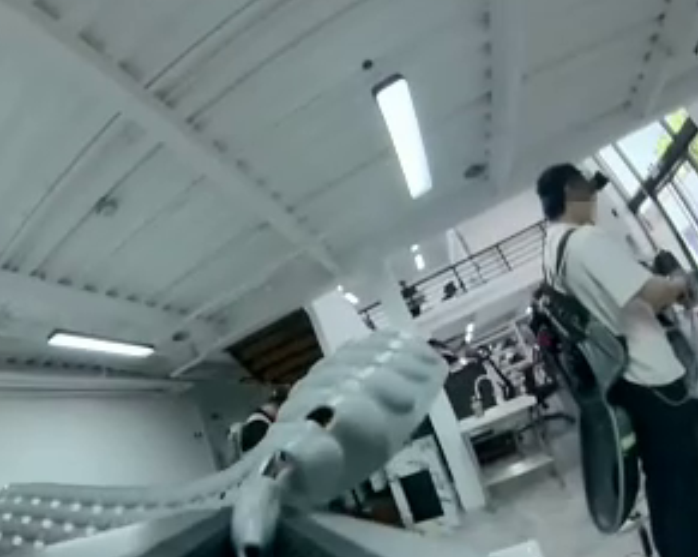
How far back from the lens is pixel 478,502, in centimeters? That's 319.2 centimeters.
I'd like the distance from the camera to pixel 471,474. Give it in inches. 129.8 inches.
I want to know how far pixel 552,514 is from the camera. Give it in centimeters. 233.7 centimeters or so.
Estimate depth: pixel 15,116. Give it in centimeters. I'd estimate 170.4 centimeters.
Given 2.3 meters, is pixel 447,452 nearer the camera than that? no
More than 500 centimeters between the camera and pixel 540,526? no
